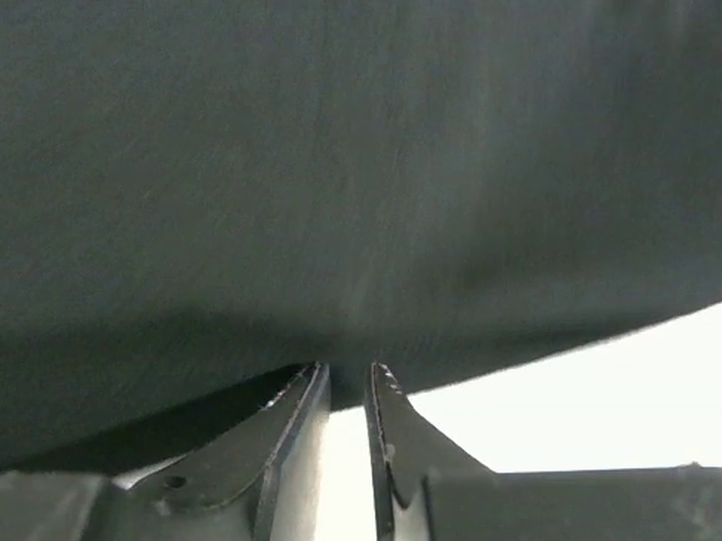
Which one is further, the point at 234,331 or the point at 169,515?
the point at 234,331

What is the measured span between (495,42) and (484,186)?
48 mm

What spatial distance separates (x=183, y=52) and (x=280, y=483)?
0.094 m

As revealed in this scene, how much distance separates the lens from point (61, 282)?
0.111 meters

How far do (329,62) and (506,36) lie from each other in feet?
0.263

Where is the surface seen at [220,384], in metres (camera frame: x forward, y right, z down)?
(0.136, -0.033, 0.027)

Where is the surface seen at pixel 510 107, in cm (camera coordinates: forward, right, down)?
(20.8, 5.3, -5.7)

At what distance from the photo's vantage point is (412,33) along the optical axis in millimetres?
173

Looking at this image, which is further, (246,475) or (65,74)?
(65,74)

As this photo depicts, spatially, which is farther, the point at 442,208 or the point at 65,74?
the point at 442,208

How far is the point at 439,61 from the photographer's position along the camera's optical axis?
0.183 m

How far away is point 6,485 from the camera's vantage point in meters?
0.033

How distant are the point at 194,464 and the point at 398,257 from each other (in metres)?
0.106

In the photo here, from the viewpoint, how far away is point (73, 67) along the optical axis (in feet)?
0.361

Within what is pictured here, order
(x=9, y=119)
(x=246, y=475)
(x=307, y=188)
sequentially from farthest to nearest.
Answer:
(x=307, y=188) > (x=9, y=119) > (x=246, y=475)

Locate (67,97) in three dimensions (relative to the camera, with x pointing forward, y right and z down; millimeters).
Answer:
(110, -55, -32)

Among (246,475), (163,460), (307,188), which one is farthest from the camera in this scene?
(307,188)

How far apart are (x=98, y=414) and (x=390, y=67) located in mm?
119

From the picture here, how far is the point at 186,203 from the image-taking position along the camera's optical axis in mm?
128

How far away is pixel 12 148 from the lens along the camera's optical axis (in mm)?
104

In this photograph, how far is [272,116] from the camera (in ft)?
0.468

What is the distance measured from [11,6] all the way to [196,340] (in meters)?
0.071

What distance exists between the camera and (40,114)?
10.7cm
